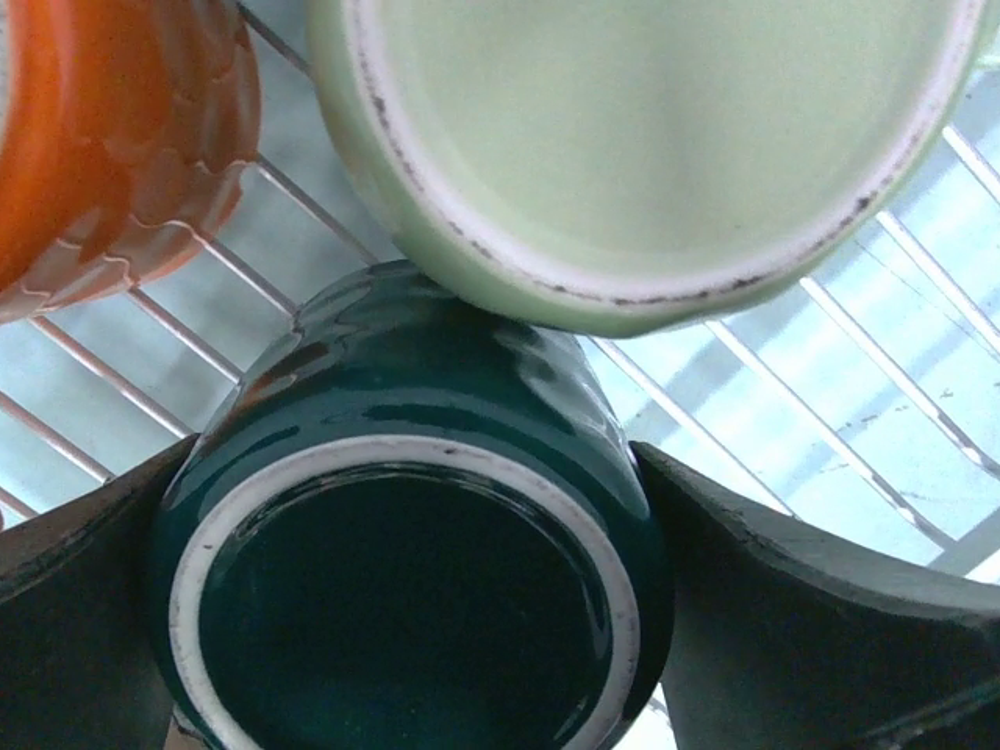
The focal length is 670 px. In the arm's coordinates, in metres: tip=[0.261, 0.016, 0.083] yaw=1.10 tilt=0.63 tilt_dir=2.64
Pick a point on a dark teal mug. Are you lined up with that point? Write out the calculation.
Dark teal mug: pixel (407, 625)
Where the gripper would land if lowered straight down: (424, 457)
Offset right in the image ≈ -0.004 m
Offset up in the image ≈ -0.002 m
Image right, in the arm's axes = (cos(yaw), sin(yaw)) = (cos(1.10), sin(1.10)) = (0.454, 0.891)
Image up, in the arm's axes = (-sin(yaw), cos(yaw)) = (-0.891, 0.454)
Move = offset right · image right + offset up · image up = -0.004 · (0.454, 0.891) + (-0.002) · (-0.891, 0.454) = (0.000, -0.004) m
Goal = tip + move = (0.261, 0.016) + (0.000, -0.004) = (0.261, 0.012) m
Length of the move = √(0.000² + (-0.004)²) = 0.004 m
Lined up (within 0.02 m)? 0.004 < 0.02, so yes
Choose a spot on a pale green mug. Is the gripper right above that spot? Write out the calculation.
Pale green mug: pixel (641, 125)
Where the gripper would land if lowered straight down: (424, 457)
Offset right in the image ≈ 0.025 m
Offset up in the image ≈ 0.063 m
Image right, in the arm's axes = (cos(yaw), sin(yaw)) = (cos(1.10), sin(1.10)) = (0.454, 0.891)
Image up, in the arm's axes = (-sin(yaw), cos(yaw)) = (-0.891, 0.454)
Move = offset right · image right + offset up · image up = 0.025 · (0.454, 0.891) + 0.063 · (-0.891, 0.454) = (-0.045, 0.051) m
Goal = tip + move = (0.261, 0.016) + (-0.045, 0.051) = (0.216, 0.067) m
Length of the move = √((-0.045)² + 0.051²) = 0.068 m
Lined up (within 0.02 m)? 0.068 ≥ 0.02, so no
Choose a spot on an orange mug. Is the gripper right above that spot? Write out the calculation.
Orange mug: pixel (78, 157)
Where the gripper would land if lowered straight down: (424, 457)
Offset right in the image ≈ -0.044 m
Offset up in the image ≈ 0.061 m
Image right, in the arm's axes = (cos(yaw), sin(yaw)) = (cos(1.10), sin(1.10)) = (0.454, 0.891)
Image up, in the arm's axes = (-sin(yaw), cos(yaw)) = (-0.891, 0.454)
Move = offset right · image right + offset up · image up = -0.044 · (0.454, 0.891) + 0.061 · (-0.891, 0.454) = (-0.074, -0.012) m
Goal = tip + move = (0.261, 0.016) + (-0.074, -0.012) = (0.187, 0.004) m
Length of the move = √((-0.074)² + (-0.012)²) = 0.075 m
Lined up (within 0.02 m)? 0.075 ≥ 0.02, so no
